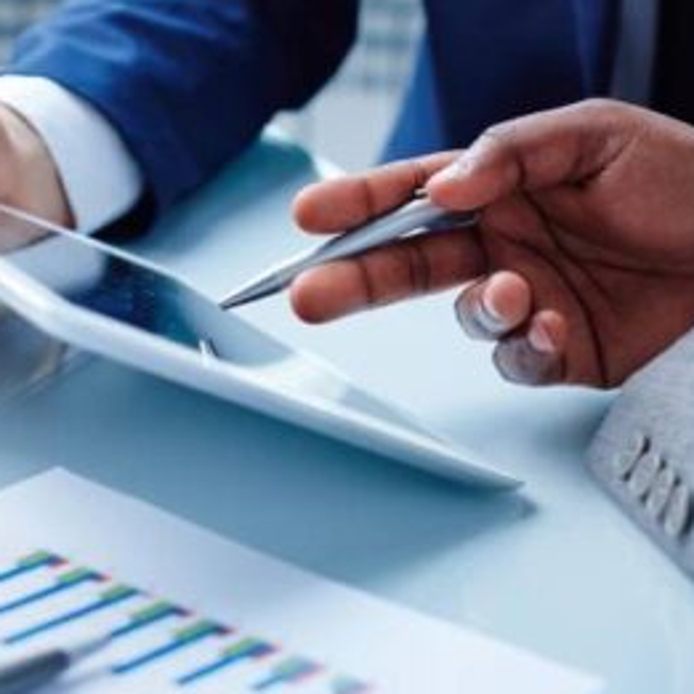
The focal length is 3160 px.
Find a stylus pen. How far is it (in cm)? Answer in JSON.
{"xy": [357, 245], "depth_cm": 95.6}
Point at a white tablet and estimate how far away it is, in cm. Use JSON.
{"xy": [134, 312], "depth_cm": 85.6}
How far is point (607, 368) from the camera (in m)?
0.961
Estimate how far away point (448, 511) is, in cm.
87.2
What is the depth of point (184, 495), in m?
0.874
